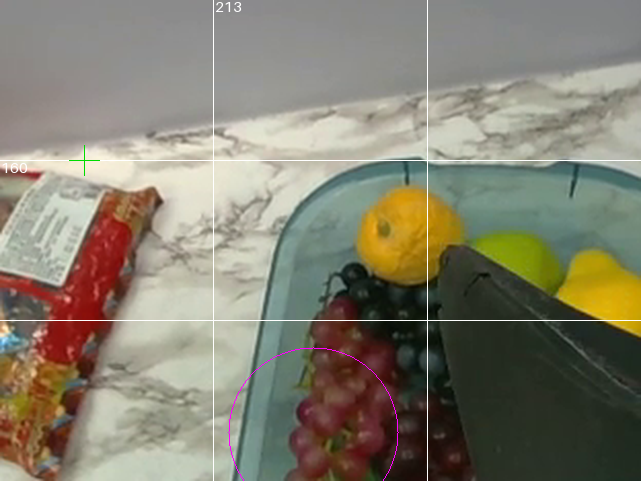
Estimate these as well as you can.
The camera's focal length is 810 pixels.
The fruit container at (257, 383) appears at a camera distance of 457 mm.
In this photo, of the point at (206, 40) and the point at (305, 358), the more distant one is the point at (206, 40).
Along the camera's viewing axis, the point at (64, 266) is 556 mm out.
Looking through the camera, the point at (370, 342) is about 509 mm away.
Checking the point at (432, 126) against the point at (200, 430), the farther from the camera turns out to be the point at (432, 126).
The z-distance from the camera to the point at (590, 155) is 602 mm.
